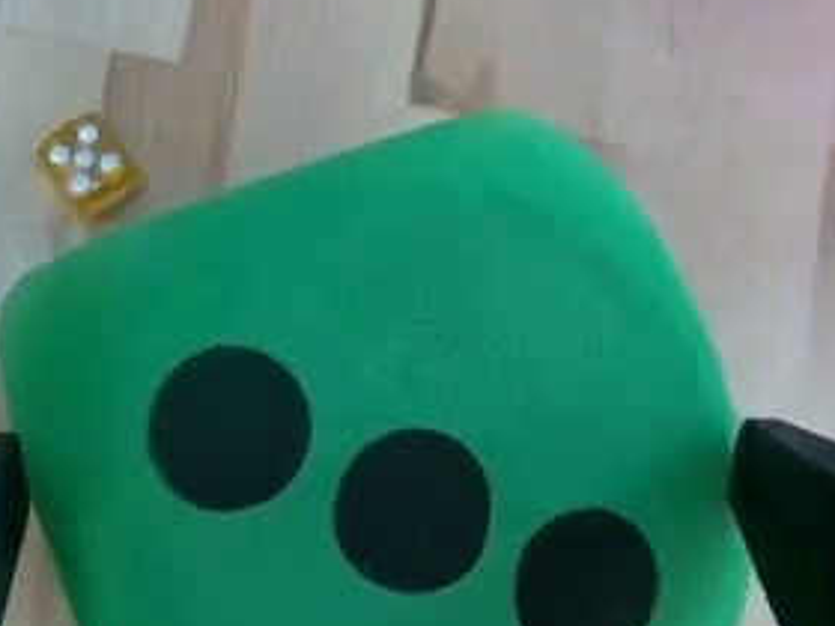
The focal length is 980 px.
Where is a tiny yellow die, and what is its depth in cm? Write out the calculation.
Location: (82, 165)
Endpoints: (56, 192), (124, 143)
Size in pixels = sqrt((124 - 56)^2 + (192 - 143)^2) = 84 px
Real size: about 1.4 cm
Depth = focal length * real size / size in pixels = 980 * 1.4 / 84 = 16.3 cm
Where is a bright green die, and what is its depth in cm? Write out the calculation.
Location: (377, 505)
Endpoints: (75, 612), (723, 396)
Size in pixels = sqrt((723 - 75)^2 + (612 - 396)^2) = 683 px
Real size: about 7.4 cm
Depth = focal length * real size / size in pixels = 980 * 7.4 / 683 = 10.6 cm
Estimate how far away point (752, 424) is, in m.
0.107
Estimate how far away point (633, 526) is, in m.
0.106
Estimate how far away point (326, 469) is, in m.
0.102
